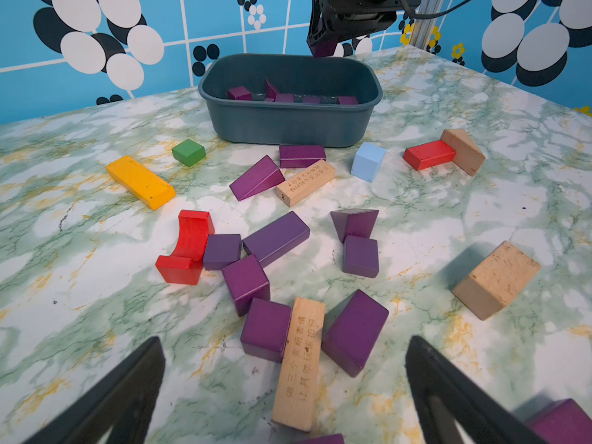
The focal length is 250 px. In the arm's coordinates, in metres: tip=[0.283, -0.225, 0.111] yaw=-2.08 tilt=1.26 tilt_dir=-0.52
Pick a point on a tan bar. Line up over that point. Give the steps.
Tan bar: at (300, 365)
Going straight down, the gripper lands at: (277, 398)
Offset right in the picture ≈ 0.017 m
Offset up in the picture ≈ 0.017 m
Picture right, in the arm's axes = (cos(yaw), sin(yaw)) = (cos(-2.08), sin(-2.08)) = (-0.487, -0.873)
Picture up, in the arm's axes = (-sin(yaw), cos(yaw)) = (0.873, -0.487)
Move = offset right × picture right + offset up × picture up = 0.017 × (-0.487, -0.873) + 0.017 × (0.873, -0.487) = (0.007, -0.023) m
New position = tip + move = (0.283, -0.225) + (0.007, -0.023) = (0.290, -0.248) m
Distance to move = √(0.007² + (-0.023)²) = 0.024 m
Lined up already (within 0.02 m)? 0.024 ≥ 0.02, so no
